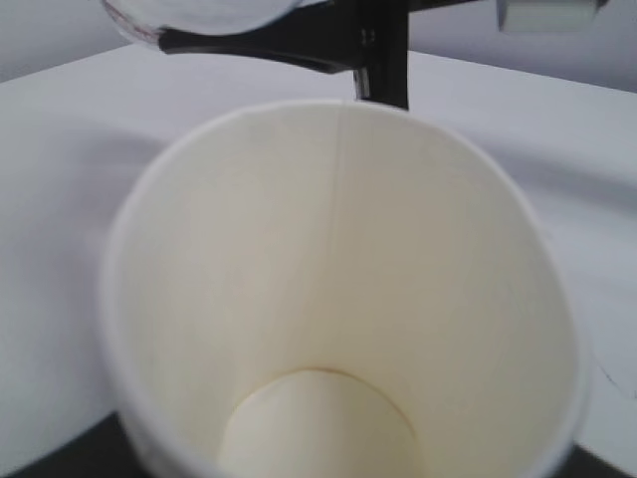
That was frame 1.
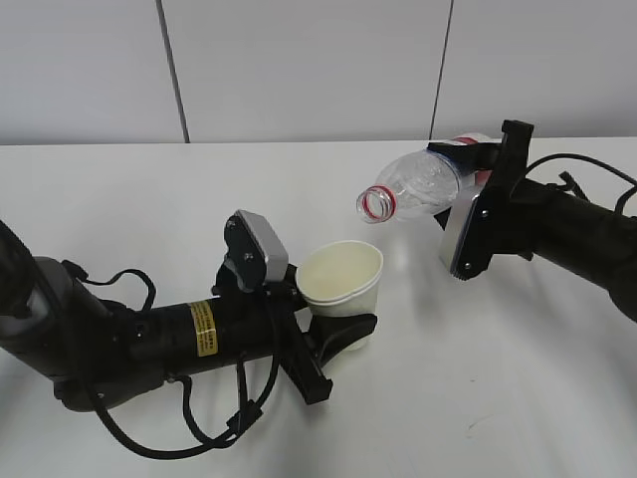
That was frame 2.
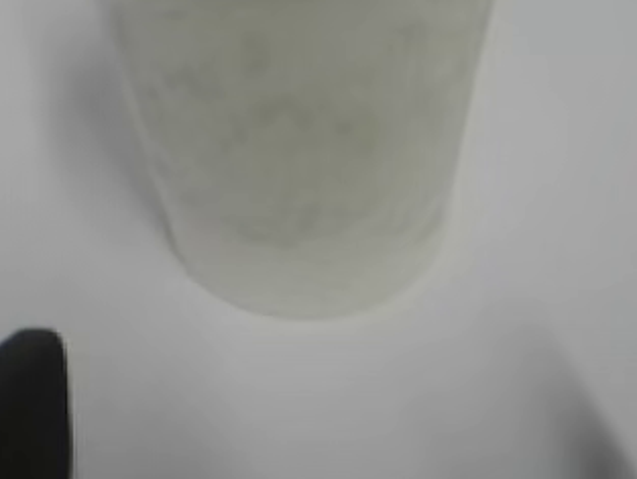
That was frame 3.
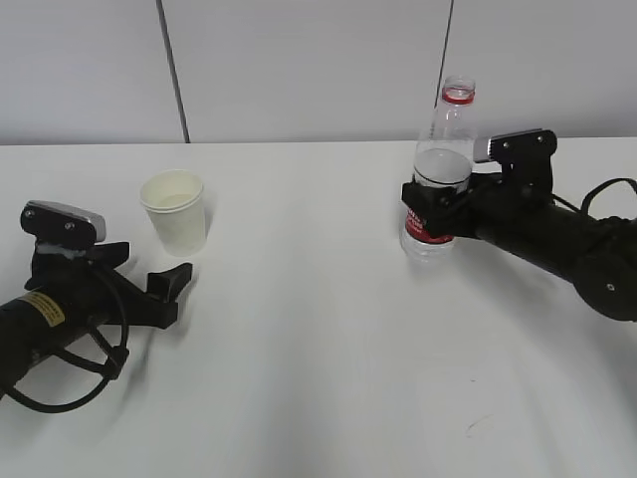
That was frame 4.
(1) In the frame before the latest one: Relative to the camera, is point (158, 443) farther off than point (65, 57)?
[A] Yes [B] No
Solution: B
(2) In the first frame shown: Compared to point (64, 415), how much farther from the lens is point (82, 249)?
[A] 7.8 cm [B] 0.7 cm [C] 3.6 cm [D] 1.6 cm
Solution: A
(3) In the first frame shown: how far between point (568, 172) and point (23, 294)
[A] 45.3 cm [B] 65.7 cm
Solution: A
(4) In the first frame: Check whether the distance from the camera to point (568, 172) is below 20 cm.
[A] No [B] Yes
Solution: A
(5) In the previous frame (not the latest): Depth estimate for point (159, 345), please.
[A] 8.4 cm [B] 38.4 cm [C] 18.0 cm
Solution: C
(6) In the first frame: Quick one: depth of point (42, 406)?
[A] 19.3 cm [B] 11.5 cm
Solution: A
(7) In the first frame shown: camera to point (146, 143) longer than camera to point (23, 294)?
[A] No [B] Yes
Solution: B
